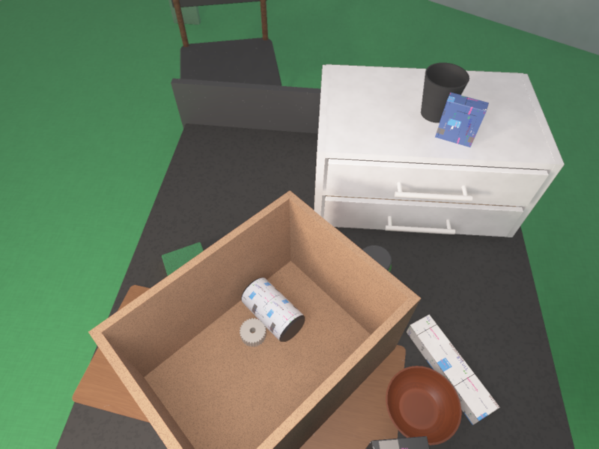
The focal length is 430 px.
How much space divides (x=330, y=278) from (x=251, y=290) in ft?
0.511

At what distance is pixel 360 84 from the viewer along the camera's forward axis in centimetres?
95.1

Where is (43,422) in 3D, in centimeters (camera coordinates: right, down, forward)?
(-88.5, 68.6, 148.4)

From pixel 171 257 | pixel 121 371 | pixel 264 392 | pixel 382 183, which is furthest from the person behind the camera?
pixel 171 257

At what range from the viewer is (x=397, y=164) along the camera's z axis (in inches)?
32.67

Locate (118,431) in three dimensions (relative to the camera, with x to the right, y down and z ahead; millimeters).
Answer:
(-317, 363, 753)

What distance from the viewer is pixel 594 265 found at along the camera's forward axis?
186.7 cm

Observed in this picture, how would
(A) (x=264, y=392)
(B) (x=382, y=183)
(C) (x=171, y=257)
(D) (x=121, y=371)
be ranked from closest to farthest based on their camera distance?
(D) (x=121, y=371) → (A) (x=264, y=392) → (B) (x=382, y=183) → (C) (x=171, y=257)

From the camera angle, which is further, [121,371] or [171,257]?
[171,257]

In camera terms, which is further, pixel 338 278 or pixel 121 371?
pixel 338 278

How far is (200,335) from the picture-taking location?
2.794 ft

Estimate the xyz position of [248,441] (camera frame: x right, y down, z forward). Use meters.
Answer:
(-0.087, 0.375, 0.739)

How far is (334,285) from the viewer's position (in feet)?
2.792

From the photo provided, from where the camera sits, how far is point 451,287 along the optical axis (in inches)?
36.33

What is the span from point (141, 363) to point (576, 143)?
246.2 cm

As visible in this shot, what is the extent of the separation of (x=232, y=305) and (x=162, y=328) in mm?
172

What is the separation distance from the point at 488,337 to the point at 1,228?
208.3 cm

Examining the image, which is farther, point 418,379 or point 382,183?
point 382,183

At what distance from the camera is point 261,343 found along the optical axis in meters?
0.838

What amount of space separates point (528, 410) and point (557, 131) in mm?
2079

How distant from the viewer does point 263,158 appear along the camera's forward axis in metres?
1.151

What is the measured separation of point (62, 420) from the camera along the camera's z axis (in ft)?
4.884

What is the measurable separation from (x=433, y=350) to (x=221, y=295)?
41.4 cm
